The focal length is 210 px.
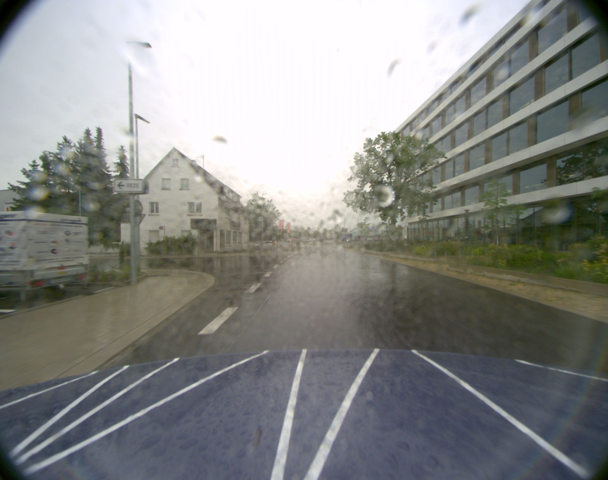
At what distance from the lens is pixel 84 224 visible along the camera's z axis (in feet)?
20.8

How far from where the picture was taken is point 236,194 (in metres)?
32.2

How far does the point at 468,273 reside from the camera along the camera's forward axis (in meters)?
9.20

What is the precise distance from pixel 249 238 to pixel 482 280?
113 feet

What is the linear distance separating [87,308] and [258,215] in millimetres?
37997

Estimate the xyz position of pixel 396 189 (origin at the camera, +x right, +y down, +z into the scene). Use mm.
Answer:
(10363, -6014, 24226)

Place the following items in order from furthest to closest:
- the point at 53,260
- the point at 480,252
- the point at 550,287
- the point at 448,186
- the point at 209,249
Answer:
the point at 448,186 → the point at 209,249 → the point at 480,252 → the point at 550,287 → the point at 53,260

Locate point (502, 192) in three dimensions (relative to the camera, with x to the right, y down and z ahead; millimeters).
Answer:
(15871, -4039, 17187)

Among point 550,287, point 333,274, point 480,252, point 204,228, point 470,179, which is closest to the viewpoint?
point 550,287

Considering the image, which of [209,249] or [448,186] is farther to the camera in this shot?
[448,186]

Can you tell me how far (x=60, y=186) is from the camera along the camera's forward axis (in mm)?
27291

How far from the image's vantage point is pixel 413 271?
11287 millimetres

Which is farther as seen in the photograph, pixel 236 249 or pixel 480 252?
pixel 236 249

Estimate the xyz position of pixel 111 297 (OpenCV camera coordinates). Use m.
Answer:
(-5.72, 1.61, 6.29)

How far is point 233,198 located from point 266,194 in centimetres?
554

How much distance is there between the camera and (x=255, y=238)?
48999 mm

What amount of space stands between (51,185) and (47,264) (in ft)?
111

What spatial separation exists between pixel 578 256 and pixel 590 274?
1.36 meters

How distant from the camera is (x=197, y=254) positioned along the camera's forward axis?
2388cm

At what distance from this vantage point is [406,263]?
14.7 meters

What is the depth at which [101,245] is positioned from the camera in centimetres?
825

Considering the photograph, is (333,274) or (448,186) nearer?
(333,274)

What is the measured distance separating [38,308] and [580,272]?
15.1m
